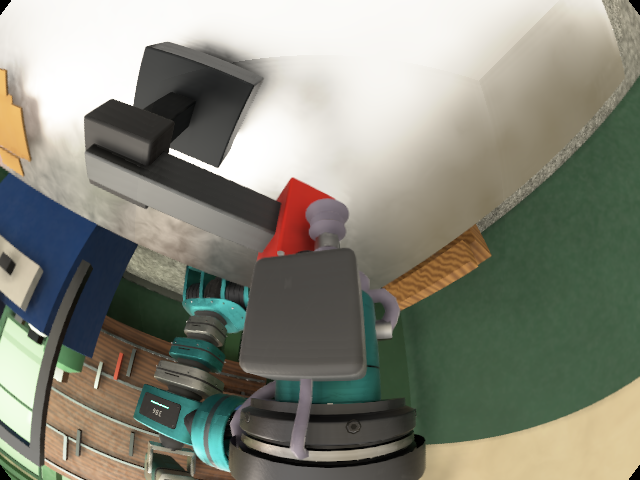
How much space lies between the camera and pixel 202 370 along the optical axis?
462mm

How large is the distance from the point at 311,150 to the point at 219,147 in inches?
4.48

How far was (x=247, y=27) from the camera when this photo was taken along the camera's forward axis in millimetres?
159

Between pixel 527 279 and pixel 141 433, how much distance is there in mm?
3312

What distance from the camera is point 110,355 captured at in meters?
1.388

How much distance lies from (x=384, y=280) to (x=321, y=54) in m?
0.442

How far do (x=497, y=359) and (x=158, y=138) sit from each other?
1.809 meters

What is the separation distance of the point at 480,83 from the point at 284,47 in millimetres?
223

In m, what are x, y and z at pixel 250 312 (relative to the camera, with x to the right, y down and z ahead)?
(-0.019, 0.020, 0.060)

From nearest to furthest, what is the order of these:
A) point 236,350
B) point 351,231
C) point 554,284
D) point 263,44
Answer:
point 263,44 < point 351,231 < point 554,284 < point 236,350

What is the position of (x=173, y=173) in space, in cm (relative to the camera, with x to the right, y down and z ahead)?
(-8.8, -4.0, 11.9)

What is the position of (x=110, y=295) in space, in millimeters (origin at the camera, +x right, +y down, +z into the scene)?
(-1214, 322, 956)

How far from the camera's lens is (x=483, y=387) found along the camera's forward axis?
3.545ft

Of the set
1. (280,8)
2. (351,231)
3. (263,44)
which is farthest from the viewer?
(351,231)

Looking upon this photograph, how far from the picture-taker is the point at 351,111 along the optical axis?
0.235 meters

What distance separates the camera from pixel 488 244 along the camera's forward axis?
4.907ft

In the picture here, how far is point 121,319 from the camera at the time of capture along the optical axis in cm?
192.9

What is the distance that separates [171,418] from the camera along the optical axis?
1.118 feet

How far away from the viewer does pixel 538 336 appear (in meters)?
0.909

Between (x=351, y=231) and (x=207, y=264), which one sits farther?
(x=207, y=264)

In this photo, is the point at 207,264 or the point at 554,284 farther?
the point at 554,284

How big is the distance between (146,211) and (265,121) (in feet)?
0.954

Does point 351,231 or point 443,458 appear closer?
point 351,231
